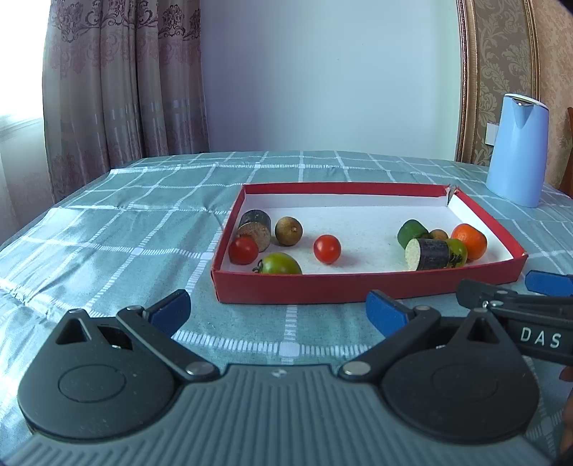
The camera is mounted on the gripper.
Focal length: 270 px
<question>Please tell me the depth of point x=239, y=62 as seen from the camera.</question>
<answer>Its depth is about 111.0 cm.</answer>
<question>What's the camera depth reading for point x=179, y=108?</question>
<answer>It's about 114.0 cm away.</answer>
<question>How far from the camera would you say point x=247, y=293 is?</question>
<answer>Around 19.9 cm.</answer>
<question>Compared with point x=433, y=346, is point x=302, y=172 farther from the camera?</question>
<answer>yes</answer>
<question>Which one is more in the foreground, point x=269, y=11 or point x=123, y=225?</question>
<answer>point x=123, y=225</answer>
